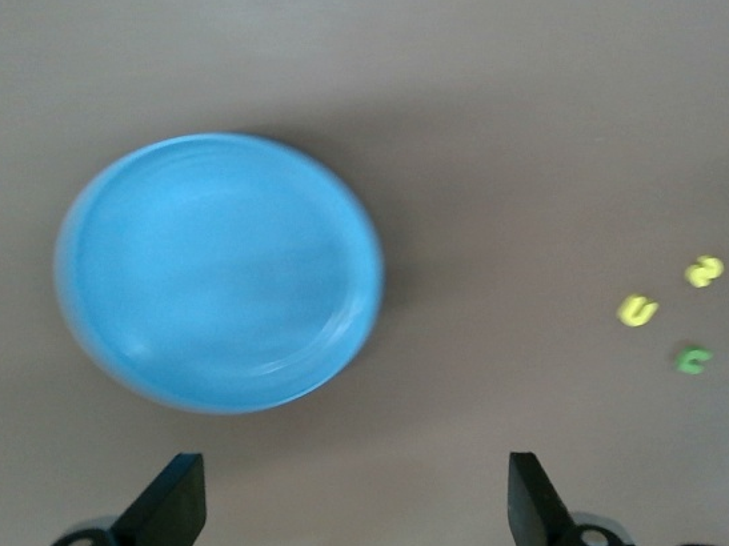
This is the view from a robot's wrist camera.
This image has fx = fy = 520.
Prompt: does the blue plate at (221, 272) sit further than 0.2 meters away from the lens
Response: Yes.

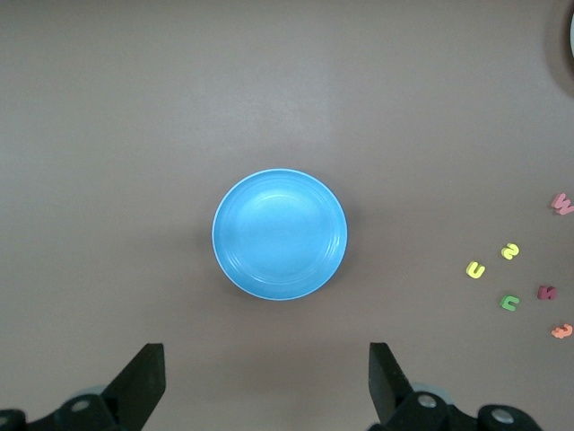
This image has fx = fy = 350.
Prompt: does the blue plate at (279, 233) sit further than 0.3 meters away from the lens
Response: Yes.

